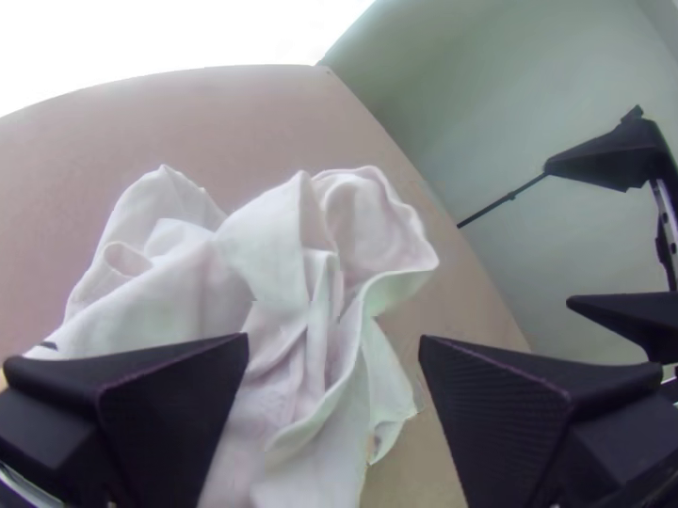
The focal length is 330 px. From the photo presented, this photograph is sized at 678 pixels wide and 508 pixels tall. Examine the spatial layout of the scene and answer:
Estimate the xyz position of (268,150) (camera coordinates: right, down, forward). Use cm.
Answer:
(-7.7, -11.4, 34.0)

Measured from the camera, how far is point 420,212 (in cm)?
49.3

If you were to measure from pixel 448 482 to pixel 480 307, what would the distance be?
0.951ft

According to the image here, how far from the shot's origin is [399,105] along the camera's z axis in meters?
1.548

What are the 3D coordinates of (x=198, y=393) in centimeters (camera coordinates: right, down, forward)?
(-3.6, 3.6, 7.3)

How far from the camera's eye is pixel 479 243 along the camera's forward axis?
1548 millimetres

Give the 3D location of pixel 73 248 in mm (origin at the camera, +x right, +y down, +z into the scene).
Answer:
(-186, -5, 172)

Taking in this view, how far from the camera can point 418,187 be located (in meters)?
0.532

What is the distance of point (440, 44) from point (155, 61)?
1292mm

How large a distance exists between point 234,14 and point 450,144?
1.269m

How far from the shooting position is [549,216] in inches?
50.45

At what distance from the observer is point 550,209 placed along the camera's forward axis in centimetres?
126.6

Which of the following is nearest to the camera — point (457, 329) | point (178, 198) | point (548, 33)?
point (178, 198)

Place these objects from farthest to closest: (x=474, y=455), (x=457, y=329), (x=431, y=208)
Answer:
(x=431, y=208) > (x=457, y=329) > (x=474, y=455)

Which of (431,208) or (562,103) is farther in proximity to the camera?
(562,103)

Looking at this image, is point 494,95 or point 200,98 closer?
point 200,98

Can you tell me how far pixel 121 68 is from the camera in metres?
0.405

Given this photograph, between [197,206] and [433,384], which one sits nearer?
[433,384]

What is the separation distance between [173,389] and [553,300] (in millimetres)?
1759

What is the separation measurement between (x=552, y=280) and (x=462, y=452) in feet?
5.418

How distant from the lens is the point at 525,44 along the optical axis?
42.53 inches

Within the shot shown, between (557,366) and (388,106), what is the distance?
1.737m

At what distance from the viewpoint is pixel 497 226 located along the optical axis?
1460mm
